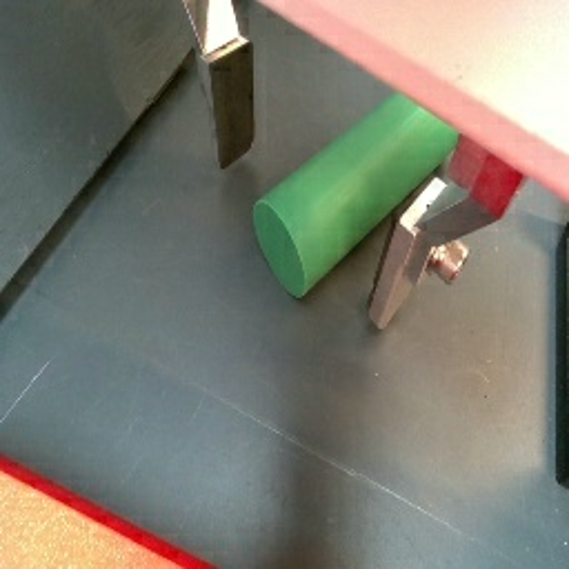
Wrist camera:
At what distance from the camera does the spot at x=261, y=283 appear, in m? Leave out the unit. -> 0.147
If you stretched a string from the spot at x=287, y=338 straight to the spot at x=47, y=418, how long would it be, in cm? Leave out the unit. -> 9.1
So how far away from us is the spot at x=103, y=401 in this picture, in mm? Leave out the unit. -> 128
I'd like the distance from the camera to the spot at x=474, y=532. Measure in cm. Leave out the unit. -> 10.7
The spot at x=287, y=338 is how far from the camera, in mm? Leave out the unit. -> 136
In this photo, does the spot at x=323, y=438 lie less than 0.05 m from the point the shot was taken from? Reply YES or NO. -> NO.
